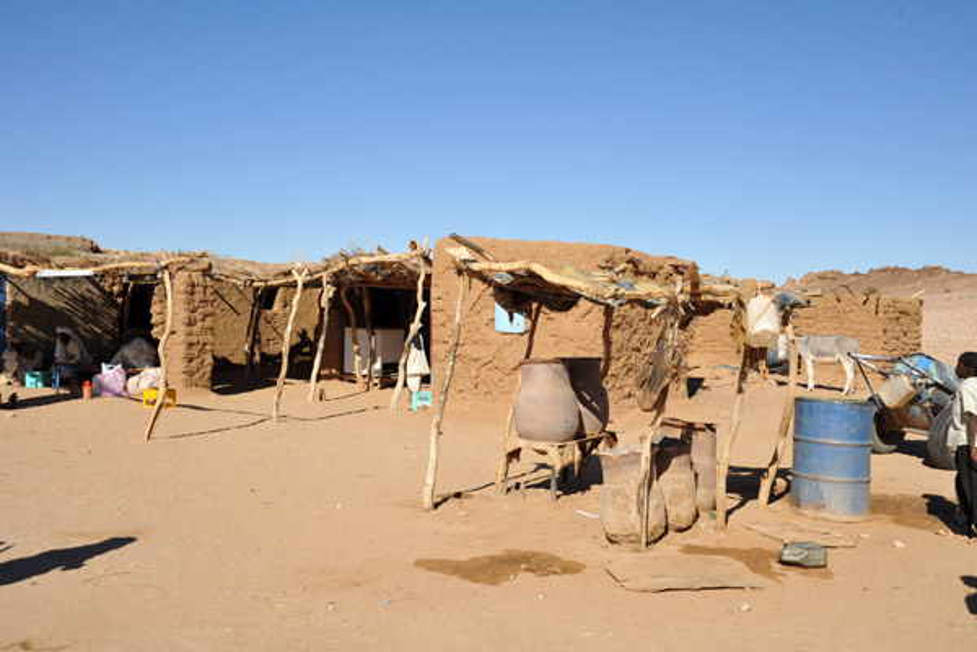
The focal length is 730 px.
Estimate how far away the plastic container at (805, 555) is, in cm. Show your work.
Endpoints: (777, 555), (827, 555)
Physical size ≈ 33.2 cm
Size in the image = 827 - 777 = 50 px
Distance = focal length × physical size / size in the image = 730 × 33.2 / 50 = 484.7 cm
